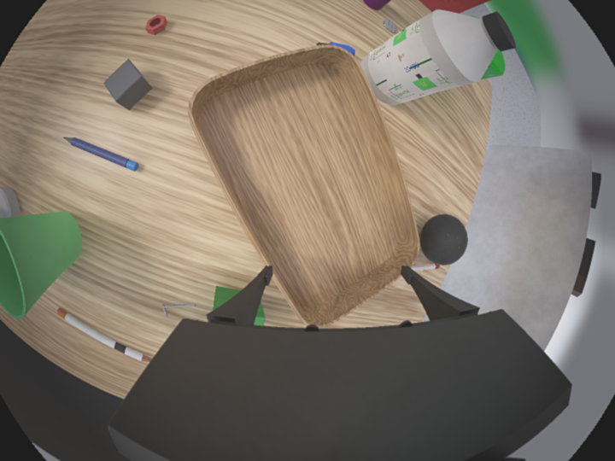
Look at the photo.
Between the pencil at (x=425, y=266) and the cube at (x=127, y=84), the object deeper in the scene is the pencil.
Between the ball at (x=443, y=239) and the bottle at (x=436, y=55), the object deeper in the scene is the ball.
Between pixel (x=547, y=234) and the tray at (x=310, y=176), the object deeper in the scene is pixel (x=547, y=234).
Between the pen at (x=103, y=154) and pixel (x=550, y=259), the object deeper in the scene is pixel (x=550, y=259).
Between pixel (x=200, y=218) and pixel (x=375, y=240), the object deeper in the scene is pixel (x=375, y=240).
Between pixel (x=256, y=32) and pixel (x=137, y=91), the object deeper in the scene is pixel (x=256, y=32).
Pixel (x=524, y=166) sits deeper in the scene than the hex key at (x=175, y=306), by 172 mm.
The actual distance between the tray at (x=310, y=176) and the cube at (x=127, y=84) is close to 182 mm.
